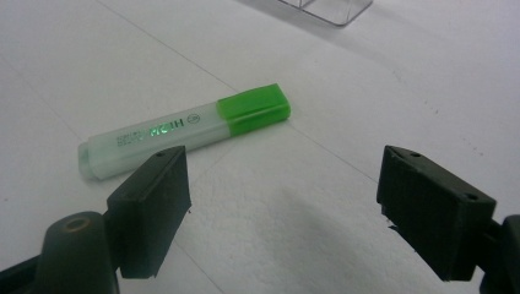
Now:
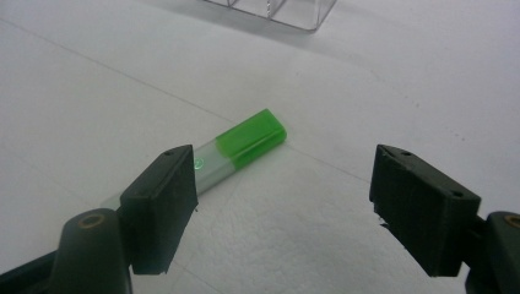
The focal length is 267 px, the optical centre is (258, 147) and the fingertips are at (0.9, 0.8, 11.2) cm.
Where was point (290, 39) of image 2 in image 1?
[316, 30]
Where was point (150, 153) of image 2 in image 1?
[152, 106]
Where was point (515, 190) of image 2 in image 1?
out of view
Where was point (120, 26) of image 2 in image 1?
out of view
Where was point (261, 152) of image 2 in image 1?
[261, 123]
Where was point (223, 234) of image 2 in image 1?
[202, 195]
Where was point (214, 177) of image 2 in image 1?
[206, 135]
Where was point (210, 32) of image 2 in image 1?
[239, 12]
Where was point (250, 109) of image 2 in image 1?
[260, 84]
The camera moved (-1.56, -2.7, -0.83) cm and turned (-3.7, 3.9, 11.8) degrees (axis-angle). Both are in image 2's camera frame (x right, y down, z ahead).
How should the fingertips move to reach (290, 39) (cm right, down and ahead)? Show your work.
In image 1: (316, 30)
Lens distortion: small
Corrected for the turn = (316, 30) rotated by (3.7, -3.9, -11.8) degrees = (272, 2)
Parallax in y = 2 − 39 = -37 px
Pixels from centre = 2 − 147 = -145 px
Depth = (focal length × move down − pixels from centre × move ahead) ÷ parallax = (267 × (-2.7) − (-145) × (-0.83)) ÷ (-37) = (-720.9 − 120.35) ÷ (-37) = -841.25 ÷ (-37) = 22.7 cm
Right of the camera = (x − centre x) × depth ÷ focal length = (290 − 258) × 22.7 ÷ 267 = 2.7 cm
Down from the camera = (y − centre y) × depth ÷ focal length = (39 − 147) × 22.7 ÷ 267 = -9.2 cm
Offset = (right, down, depth) − fingertips = (2.7, -9.2, 22.7) − (0.9, 0.8, 11.2) = (1.8, -10.0, 11.5) cm
Between the fingers? no
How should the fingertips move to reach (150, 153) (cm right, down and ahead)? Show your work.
In image 1: (152, 106)
Lens distortion: small
Corrected for the turn = (152, 106) rotated by (3.7, -3.9, -11.8) degrees = (121, 112)
Parallax in y = 112 − 153 = -41 px
Pixels from centre = 112 − 147 = -35 px
Depth = (focal length × move down − pixels from centre × move ahead) ÷ parallax = (267 × (-2.7) − (-35) × (-0.83)) ÷ (-41) = (-720.9 − 29.05) ÷ (-41) = -749.95 ÷ (-41) = 18.3 cm
Right of the camera = (x − centre x) × depth ÷ focal length = (150 − 258) × 18.3 ÷ 267 = -7.4 cm
Down from the camera = (y − centre y) × depth ÷ focal length = (153 − 147) × 18.3 ÷ 267 = 0.4 cm
Offset = (right, down, depth) − fingertips = (-7.4, 0.4, 18.3) − (0.9, 0.8, 11.2) = (-8.3, -0.4, 7.1) cm
Between the fingers? no
